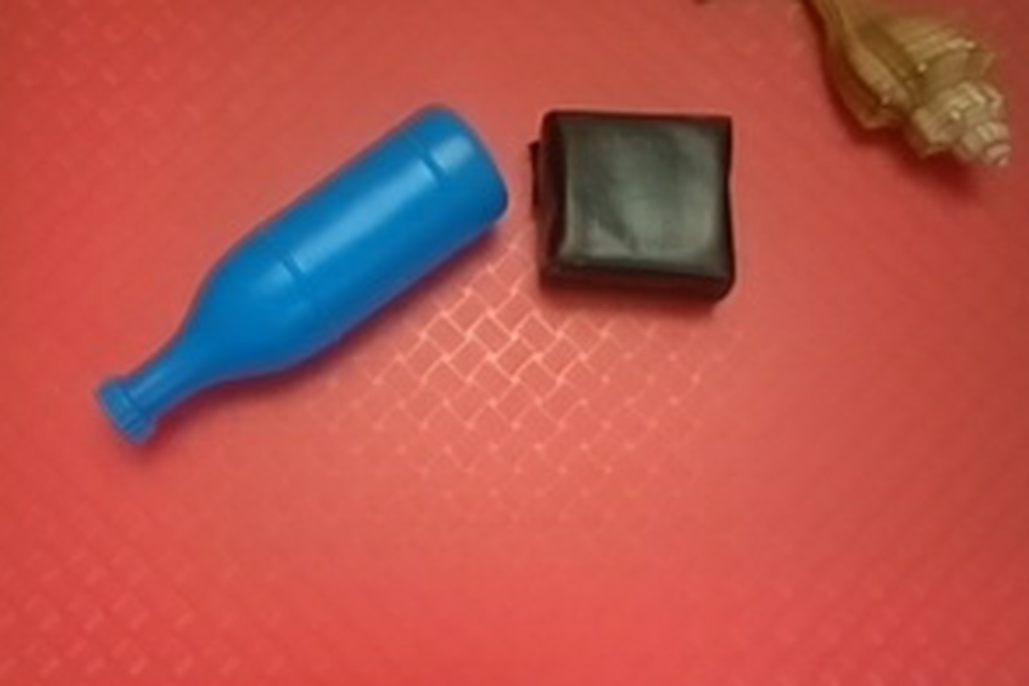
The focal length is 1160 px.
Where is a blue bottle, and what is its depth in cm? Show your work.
Pixel: (414, 201)
Edge pixels: (112, 419), (486, 148)
Span in the image = √((486 − 112)² + (419 − 148)²) = 462 px
Physical span ≈ 11.6 cm
Distance from the camera = focal length × physical span ÷ span in the image = 1160 × 11.6 ÷ 462 = 29.1 cm
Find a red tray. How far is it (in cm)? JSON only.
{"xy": [547, 568], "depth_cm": 30.0}
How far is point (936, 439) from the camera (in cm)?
30.5
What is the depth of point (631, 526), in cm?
30.2
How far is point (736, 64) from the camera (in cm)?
31.4
